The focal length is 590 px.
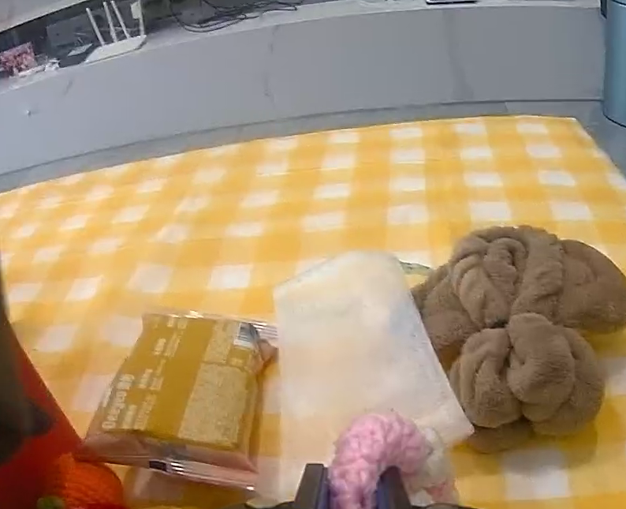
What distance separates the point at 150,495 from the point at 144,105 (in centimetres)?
169.1

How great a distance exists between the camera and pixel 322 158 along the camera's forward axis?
21.18 inches

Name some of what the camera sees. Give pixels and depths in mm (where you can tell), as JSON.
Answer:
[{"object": "yellow checked cloth", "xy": [363, 187], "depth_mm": 476}, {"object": "clear bag", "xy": [363, 344]}, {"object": "brown knotted plush", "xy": [522, 327], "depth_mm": 239}, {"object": "gold snack pack", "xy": [190, 391], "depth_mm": 273}, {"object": "pink crocheted toy", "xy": [363, 487]}]

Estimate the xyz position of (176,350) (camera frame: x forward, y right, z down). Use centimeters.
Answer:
(29.9, -7.2, 4.9)

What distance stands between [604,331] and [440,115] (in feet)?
4.700

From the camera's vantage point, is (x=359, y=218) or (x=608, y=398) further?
(x=359, y=218)

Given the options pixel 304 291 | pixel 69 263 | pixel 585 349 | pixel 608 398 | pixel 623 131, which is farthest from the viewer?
pixel 623 131

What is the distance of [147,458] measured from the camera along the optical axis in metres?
0.252

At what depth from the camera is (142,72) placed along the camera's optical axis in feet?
5.612

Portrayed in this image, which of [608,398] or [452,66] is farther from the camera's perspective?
[452,66]

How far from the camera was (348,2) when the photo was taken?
170.2 centimetres

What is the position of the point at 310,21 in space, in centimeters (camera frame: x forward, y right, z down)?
(159.5, -1.6, -67.0)

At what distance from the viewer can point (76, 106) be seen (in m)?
1.785

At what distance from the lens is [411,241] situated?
0.401 m

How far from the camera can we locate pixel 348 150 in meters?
0.545

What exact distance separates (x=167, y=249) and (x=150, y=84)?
1438 millimetres

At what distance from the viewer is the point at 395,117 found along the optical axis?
64.82 inches

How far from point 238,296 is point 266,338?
0.071m
